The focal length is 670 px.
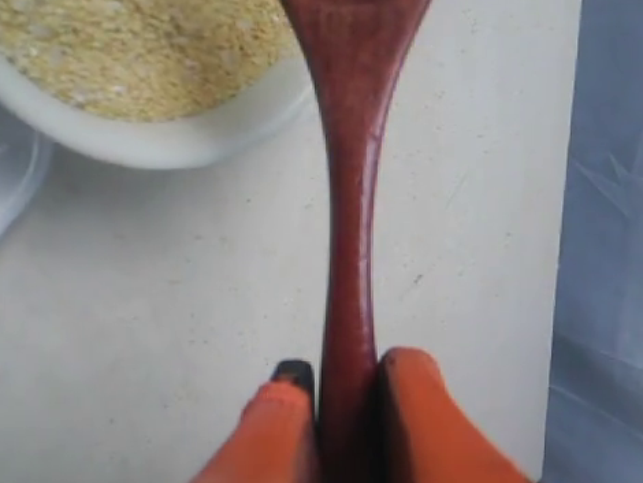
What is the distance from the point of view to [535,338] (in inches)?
23.15

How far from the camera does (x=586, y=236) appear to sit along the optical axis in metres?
0.682

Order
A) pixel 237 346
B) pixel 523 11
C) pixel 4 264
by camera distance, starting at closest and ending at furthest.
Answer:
pixel 4 264
pixel 237 346
pixel 523 11

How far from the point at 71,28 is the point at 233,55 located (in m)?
0.049

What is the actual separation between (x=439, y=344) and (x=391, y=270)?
10.4 centimetres

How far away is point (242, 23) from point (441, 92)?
183 mm

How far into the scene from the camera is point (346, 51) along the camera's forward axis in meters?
0.111

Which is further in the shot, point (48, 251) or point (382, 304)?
point (382, 304)

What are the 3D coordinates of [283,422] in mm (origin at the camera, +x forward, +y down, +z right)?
(94, 25, -5)

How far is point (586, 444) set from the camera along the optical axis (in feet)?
2.802

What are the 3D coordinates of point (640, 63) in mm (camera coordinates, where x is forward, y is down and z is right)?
(556, -148, 266)

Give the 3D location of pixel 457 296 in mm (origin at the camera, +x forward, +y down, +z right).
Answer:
(444, 36, 90)

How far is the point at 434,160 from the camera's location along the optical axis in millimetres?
363

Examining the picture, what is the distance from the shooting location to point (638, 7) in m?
0.535

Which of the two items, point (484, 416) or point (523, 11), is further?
point (484, 416)

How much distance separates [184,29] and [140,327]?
12.4 cm

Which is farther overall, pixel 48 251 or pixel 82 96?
pixel 48 251

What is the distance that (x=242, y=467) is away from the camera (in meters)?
0.084

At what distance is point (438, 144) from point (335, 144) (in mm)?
258

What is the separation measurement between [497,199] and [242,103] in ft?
0.932

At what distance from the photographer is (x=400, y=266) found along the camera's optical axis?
37.6 cm

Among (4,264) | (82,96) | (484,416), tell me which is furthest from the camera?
(484,416)

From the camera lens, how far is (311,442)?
0.102 meters
